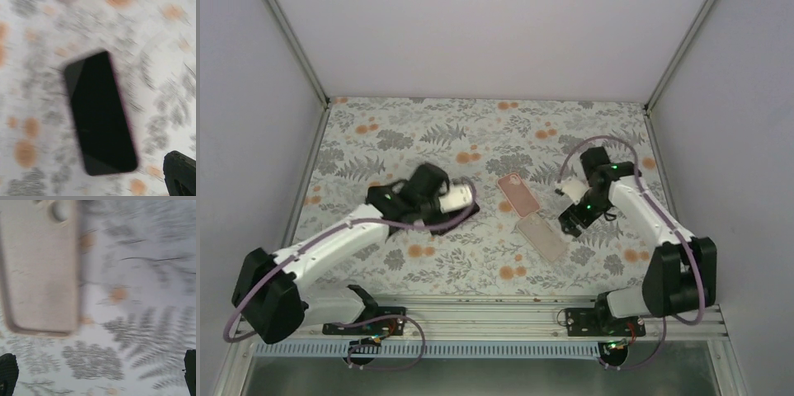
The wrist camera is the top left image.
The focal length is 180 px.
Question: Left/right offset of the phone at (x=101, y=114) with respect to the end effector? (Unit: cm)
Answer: right: 2.7

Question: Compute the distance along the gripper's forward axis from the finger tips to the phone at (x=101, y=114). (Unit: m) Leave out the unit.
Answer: 0.119

